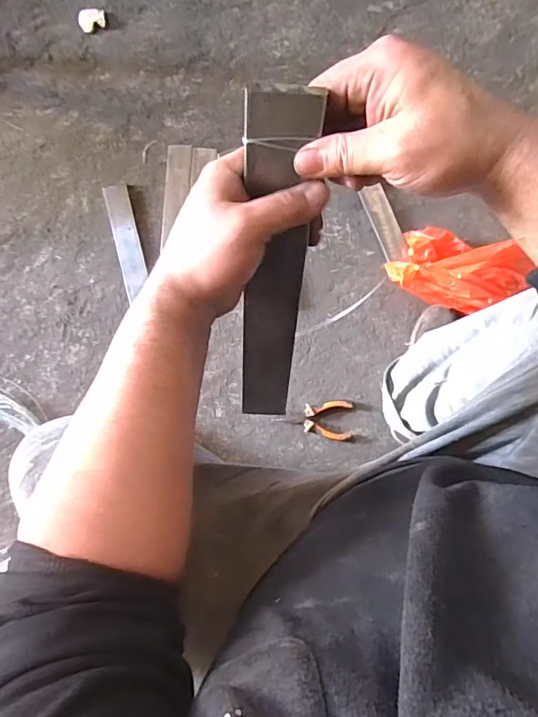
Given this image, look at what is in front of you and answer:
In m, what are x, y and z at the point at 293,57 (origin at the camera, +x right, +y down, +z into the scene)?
(0.051, -0.621, 0.993)

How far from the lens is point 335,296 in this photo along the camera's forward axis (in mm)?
953

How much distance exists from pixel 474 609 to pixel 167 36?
45.25 inches

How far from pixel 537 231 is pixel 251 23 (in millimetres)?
967

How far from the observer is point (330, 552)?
350mm

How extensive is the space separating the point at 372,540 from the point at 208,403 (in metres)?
0.602

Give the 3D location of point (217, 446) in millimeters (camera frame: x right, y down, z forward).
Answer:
(-98, 166, 912)

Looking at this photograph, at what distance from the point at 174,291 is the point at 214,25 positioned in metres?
0.956

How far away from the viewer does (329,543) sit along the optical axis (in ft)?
1.181

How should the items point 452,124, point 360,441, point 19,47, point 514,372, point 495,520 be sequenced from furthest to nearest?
point 19,47 > point 360,441 > point 514,372 > point 495,520 > point 452,124

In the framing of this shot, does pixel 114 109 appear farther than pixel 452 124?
Yes

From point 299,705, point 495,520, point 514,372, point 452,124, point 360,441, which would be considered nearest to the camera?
point 299,705

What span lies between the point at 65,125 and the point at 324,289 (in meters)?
0.620

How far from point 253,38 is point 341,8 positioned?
197mm

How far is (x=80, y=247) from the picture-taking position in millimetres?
945

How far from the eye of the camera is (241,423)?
2.989ft

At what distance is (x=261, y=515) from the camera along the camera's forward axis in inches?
17.88

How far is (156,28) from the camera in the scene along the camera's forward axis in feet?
3.305

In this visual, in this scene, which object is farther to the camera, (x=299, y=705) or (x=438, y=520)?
(x=438, y=520)

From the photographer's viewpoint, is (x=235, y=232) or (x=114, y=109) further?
(x=114, y=109)

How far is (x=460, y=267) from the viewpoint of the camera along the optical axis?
0.872m

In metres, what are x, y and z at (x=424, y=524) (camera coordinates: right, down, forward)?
(0.095, 0.101, 0.294)

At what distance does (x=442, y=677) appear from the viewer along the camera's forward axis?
7.96 inches
